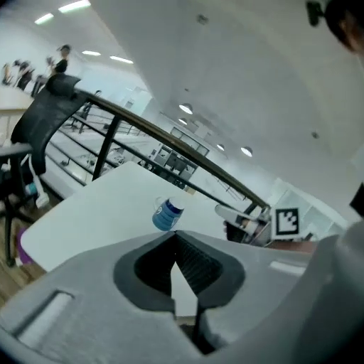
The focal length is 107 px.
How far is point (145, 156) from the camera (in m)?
0.767
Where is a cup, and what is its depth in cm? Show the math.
Pixel: (167, 212)
Opposite edges: (155, 212), (180, 215)
Apparent size = √((180 - 155)² + (215 - 212)²) = 25 px
Real size ≈ 7.5 cm
Distance = focal length · real size / apparent size = 107 · 7.5 / 25 = 32.1 cm
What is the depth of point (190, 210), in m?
0.535
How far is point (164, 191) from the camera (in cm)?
55.2
